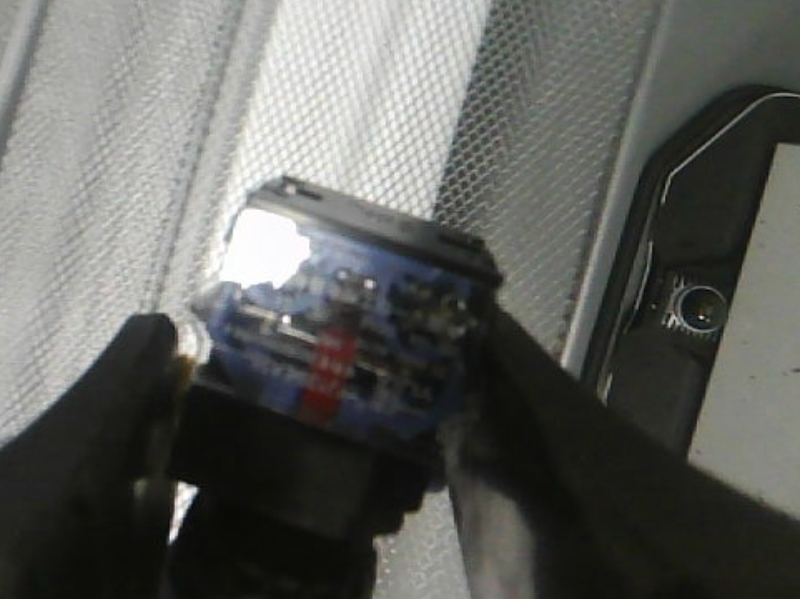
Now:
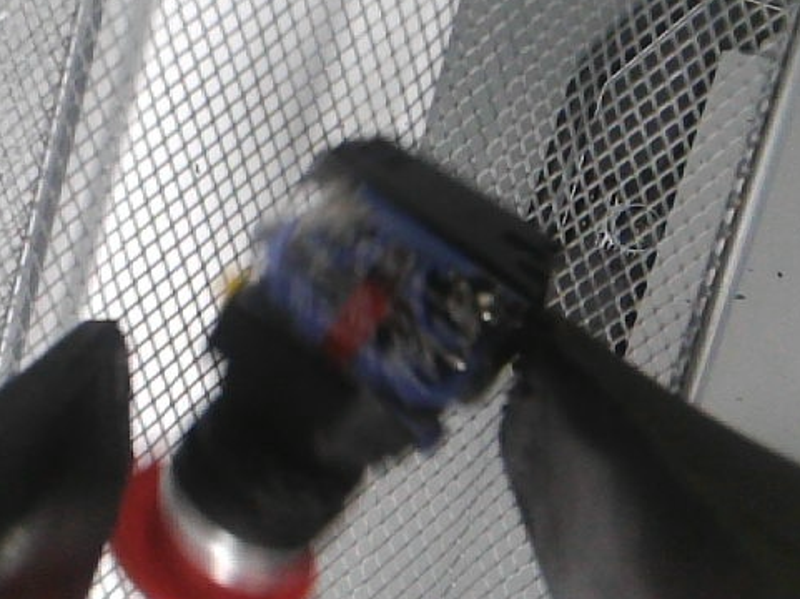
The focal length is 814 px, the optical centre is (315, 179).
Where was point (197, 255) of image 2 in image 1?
hidden
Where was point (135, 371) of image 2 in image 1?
hidden
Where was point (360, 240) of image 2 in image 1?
moved
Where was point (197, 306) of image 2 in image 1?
hidden
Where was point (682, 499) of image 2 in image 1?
on the gripper
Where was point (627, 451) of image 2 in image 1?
on the gripper
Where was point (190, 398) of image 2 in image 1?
hidden
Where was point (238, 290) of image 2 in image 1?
moved
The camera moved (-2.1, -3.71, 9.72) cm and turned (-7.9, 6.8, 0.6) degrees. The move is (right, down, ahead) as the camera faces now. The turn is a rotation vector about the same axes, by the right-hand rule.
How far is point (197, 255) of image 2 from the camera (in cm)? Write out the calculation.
In image 1: hidden, so can't triangulate
Depth ≈ 25.4 cm
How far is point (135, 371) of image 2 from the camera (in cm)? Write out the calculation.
In image 1: hidden, so can't triangulate
Depth ≈ 25.8 cm
